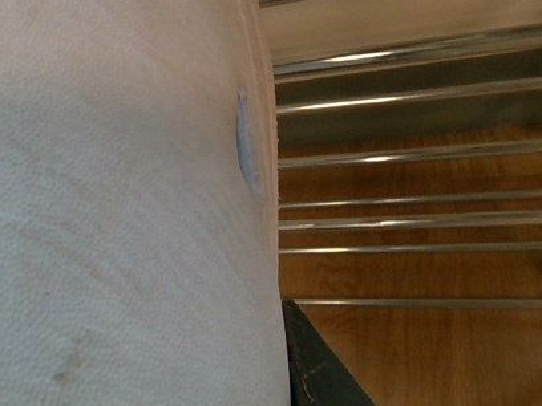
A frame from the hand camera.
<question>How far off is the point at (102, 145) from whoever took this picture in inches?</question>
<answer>2.4 inches</answer>
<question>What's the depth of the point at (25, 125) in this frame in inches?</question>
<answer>2.3 inches</answer>
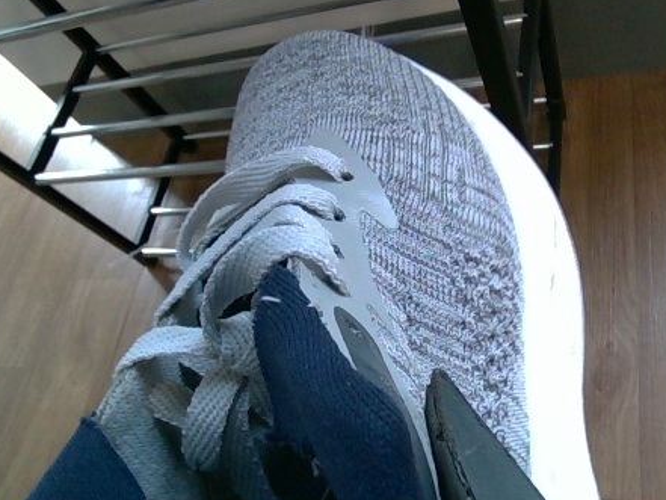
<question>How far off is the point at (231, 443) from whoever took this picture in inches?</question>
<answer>3.6 inches</answer>
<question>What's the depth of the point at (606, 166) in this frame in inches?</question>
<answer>24.1 inches</answer>
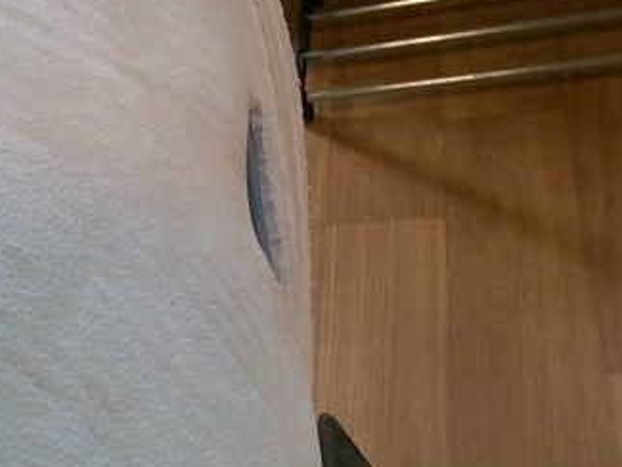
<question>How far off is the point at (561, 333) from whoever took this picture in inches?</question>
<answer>22.0 inches</answer>
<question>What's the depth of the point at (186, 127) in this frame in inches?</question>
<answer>2.9 inches</answer>
